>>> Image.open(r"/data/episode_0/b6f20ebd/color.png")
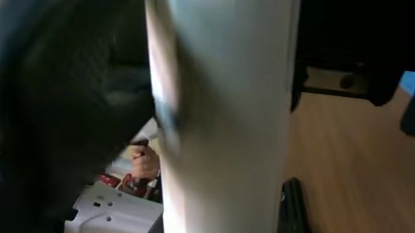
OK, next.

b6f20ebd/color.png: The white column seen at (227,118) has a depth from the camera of 0.054 metres.
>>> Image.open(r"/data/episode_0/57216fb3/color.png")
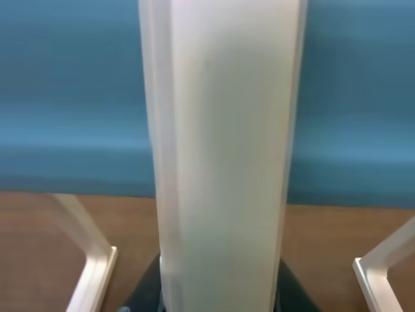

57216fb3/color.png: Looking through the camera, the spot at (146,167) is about 0.101 metres away.
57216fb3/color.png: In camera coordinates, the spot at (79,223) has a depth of 0.235 metres.
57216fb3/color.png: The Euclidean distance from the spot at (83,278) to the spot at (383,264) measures 0.296 metres.
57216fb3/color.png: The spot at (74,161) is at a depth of 0.102 metres.
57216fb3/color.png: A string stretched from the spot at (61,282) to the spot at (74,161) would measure 0.257 metres.
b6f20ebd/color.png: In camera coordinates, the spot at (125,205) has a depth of 0.339 metres.
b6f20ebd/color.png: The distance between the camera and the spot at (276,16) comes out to 0.048 metres.
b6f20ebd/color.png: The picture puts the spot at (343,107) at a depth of 0.575 metres.
